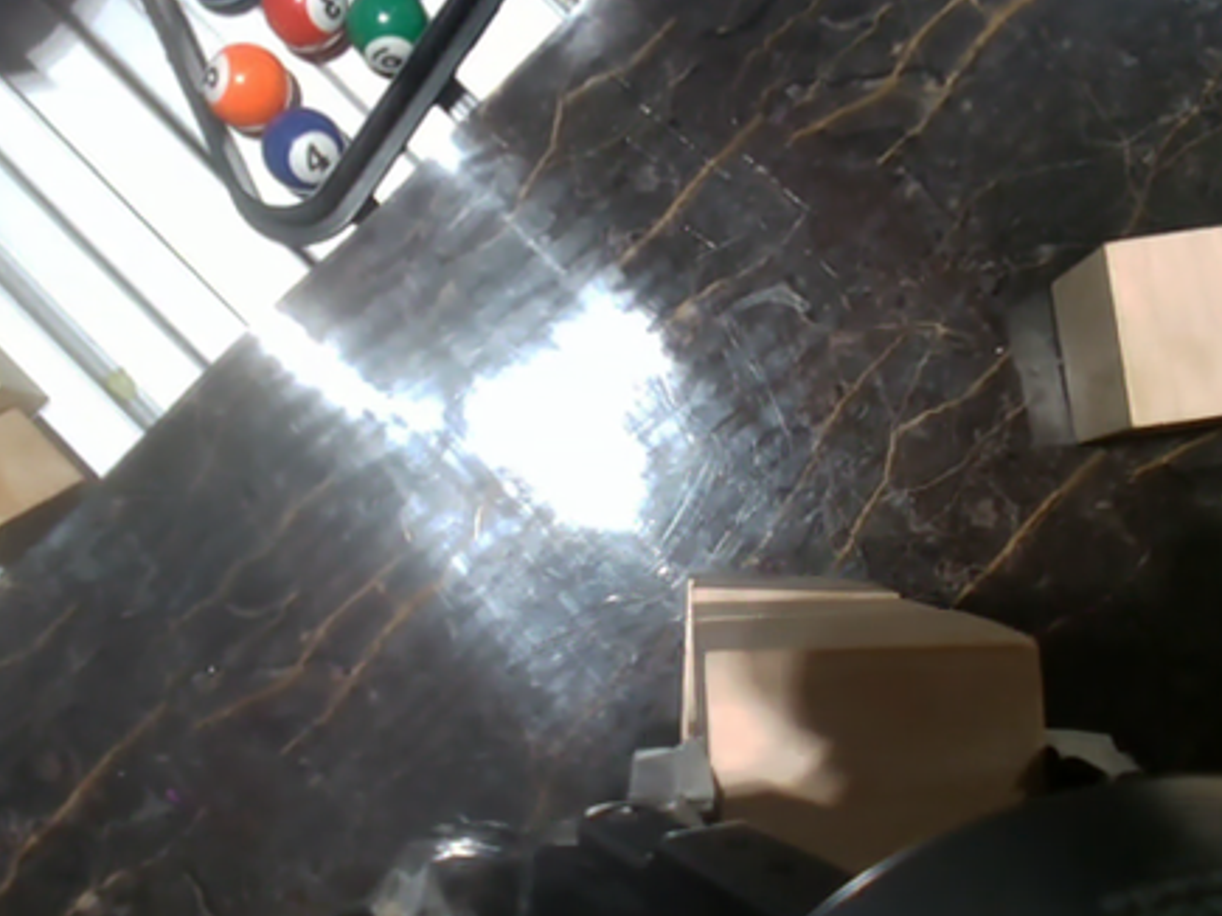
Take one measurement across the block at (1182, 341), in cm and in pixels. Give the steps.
Physical size ≈ 5.1 cm
Edge pixels: (1164, 233), (1195, 419)
Apparent size = √((1195 − 1164)² + (419 − 233)²) = 189 px
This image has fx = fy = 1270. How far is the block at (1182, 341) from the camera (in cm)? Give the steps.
Depth = focal length × physical size ÷ apparent size = 1270 × 5.1 ÷ 189 = 34.3 cm
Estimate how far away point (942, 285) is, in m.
0.392
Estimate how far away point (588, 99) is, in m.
0.397
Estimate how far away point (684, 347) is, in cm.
39.4
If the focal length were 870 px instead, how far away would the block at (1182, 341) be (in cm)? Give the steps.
Depth = focal length × physical size ÷ apparent size = 870 × 5.1 ÷ 189 = 23.5 cm
